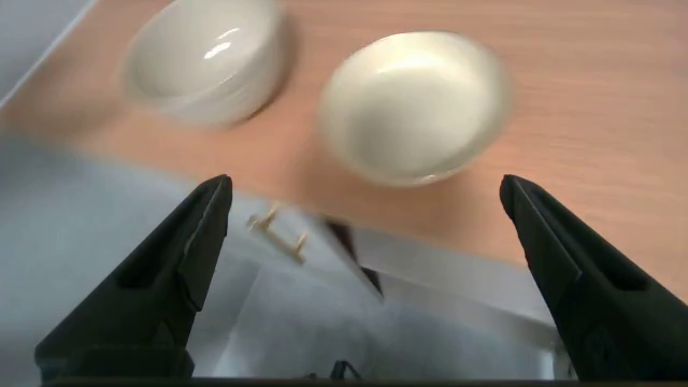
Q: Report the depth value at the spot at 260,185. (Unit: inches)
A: 12.2 inches
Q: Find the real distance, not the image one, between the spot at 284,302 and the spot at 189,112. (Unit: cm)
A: 87.9 centimetres
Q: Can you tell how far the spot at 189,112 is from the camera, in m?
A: 0.293 metres
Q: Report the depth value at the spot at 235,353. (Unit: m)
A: 1.048 metres
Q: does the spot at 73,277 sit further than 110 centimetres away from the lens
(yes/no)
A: no
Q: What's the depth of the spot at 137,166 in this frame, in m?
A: 0.360 metres
